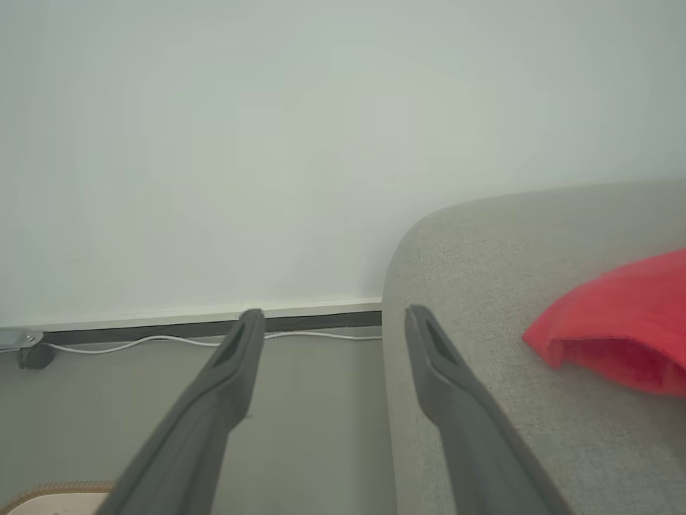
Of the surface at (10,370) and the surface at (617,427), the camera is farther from the surface at (10,370).
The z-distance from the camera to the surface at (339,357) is 26.8 inches.
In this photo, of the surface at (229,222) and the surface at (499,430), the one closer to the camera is the surface at (499,430).
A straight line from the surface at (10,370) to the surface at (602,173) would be 47.9 inches long.
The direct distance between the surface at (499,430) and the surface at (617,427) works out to 6.2 inches.
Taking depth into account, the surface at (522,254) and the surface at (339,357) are 18.0 inches apart.
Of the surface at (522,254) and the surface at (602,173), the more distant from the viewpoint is the surface at (602,173).
